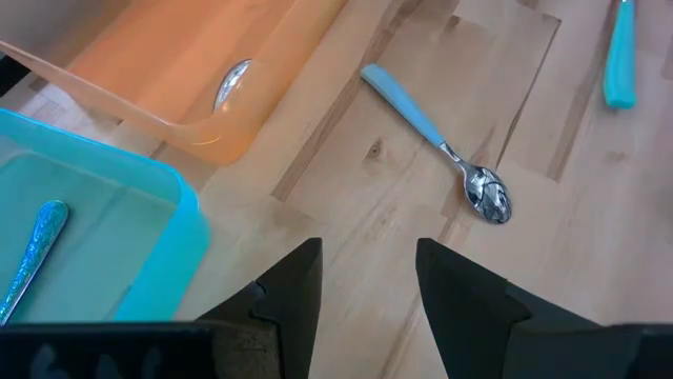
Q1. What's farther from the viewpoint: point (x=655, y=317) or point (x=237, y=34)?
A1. point (x=237, y=34)

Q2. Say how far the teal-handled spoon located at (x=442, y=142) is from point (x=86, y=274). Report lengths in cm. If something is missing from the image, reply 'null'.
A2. 26.0 cm

